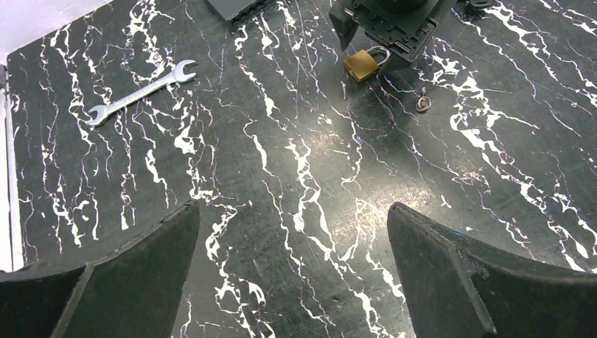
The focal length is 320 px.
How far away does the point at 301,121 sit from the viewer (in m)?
0.407

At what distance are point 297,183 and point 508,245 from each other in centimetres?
22.8

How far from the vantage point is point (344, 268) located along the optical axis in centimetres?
33.6

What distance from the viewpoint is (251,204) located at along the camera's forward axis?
381 millimetres

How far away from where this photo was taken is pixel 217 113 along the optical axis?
435mm

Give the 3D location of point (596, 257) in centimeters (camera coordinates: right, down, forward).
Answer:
(28.1, 8.3, 29.7)

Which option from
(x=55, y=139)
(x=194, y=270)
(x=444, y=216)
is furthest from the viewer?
(x=55, y=139)

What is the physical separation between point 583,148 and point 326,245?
0.951 feet

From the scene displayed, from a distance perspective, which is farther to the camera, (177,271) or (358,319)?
(358,319)

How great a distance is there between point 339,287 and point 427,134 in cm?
19.9

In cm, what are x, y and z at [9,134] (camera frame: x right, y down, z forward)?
(-45.8, -5.5, 49.7)

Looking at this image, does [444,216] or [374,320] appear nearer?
[374,320]

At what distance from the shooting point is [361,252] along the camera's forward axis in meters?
0.338

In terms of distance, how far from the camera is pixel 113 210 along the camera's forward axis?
41.3 cm

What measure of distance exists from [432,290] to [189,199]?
1.140 ft

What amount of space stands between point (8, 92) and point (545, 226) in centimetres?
79.1

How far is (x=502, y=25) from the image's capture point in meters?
0.401

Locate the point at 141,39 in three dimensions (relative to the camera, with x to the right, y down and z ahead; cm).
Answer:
(-25.6, -21.1, 51.5)

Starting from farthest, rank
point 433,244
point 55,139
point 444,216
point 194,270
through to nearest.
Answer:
point 55,139 > point 194,270 > point 444,216 > point 433,244

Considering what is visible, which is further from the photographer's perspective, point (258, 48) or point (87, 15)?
point (87, 15)

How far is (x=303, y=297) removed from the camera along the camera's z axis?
0.333 metres

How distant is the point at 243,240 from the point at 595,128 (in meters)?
0.402

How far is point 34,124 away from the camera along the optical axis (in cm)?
49.4
